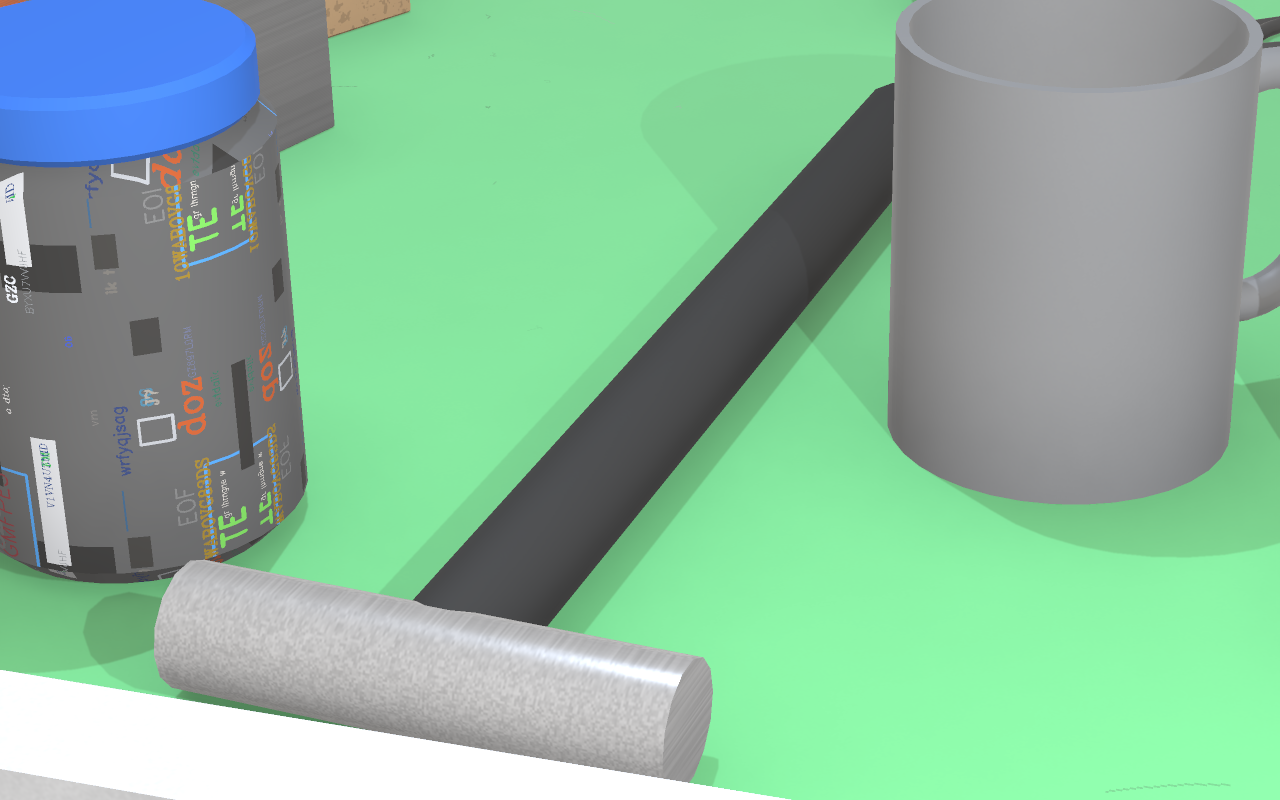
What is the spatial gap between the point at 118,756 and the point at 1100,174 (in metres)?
0.318

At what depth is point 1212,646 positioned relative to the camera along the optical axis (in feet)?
1.891

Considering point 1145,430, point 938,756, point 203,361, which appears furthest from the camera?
point 1145,430

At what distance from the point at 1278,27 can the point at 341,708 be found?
48.6 centimetres

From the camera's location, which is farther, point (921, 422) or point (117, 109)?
point (921, 422)

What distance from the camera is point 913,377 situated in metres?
0.642

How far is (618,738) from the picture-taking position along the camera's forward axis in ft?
1.710

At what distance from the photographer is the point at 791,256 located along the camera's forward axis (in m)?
0.703

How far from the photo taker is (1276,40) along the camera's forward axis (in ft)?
2.969

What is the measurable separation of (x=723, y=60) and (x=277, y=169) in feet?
1.069

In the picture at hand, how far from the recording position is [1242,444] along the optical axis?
0.656 m

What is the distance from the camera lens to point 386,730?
546 mm

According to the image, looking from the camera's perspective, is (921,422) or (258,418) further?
(921,422)

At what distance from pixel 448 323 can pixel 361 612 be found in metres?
0.190

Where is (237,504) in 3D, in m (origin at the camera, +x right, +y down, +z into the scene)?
(-0.088, 0.023, 0.606)

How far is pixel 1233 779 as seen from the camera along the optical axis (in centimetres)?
53.3

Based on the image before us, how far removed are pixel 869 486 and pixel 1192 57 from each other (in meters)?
0.126

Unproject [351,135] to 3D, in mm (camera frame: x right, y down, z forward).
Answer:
(-88, -81, 847)

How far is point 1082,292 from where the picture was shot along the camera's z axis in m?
0.607

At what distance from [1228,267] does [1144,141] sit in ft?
0.153

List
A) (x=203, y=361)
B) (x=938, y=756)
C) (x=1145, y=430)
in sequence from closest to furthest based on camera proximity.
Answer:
(x=938, y=756)
(x=203, y=361)
(x=1145, y=430)

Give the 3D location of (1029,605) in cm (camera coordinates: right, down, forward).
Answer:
(8.3, 4.4, 59.2)
